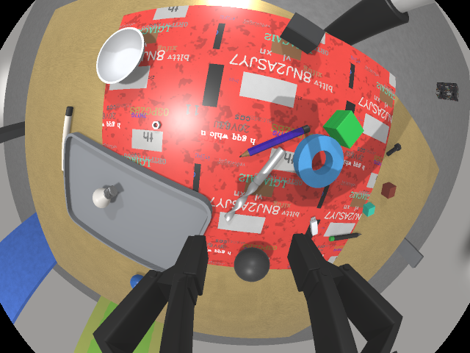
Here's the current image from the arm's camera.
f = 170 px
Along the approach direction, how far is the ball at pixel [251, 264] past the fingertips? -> Looking down the gripper's axis, the fingertips are behind the ball at pixel [251, 264] by 73 millimetres.
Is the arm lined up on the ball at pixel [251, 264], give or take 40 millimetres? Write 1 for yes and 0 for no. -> 0
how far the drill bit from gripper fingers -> The gap from the gripper tips to the drill bit is around 108 millimetres.
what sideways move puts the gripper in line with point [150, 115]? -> The off-center distance of point [150, 115] from the gripper centerline is 117 millimetres to the left.
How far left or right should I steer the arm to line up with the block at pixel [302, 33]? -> The TCP must translate sideways to align with the block at pixel [302, 33], by 64 millimetres to the right.
